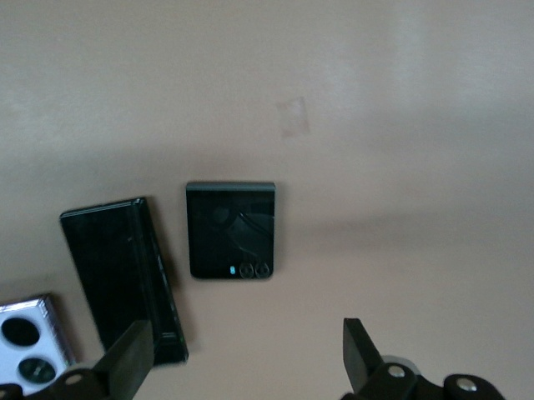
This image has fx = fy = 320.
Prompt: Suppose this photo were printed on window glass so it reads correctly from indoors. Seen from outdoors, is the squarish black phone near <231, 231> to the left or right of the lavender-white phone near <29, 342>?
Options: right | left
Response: left

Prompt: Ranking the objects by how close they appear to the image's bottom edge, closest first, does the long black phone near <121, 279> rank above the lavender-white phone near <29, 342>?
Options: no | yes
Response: no

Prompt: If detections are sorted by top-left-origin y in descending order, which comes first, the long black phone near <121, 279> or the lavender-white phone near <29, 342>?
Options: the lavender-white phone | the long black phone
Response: the lavender-white phone

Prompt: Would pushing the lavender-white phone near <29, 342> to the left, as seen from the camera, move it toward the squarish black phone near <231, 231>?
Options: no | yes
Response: no

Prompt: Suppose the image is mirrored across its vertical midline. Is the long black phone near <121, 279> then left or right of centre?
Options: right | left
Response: right

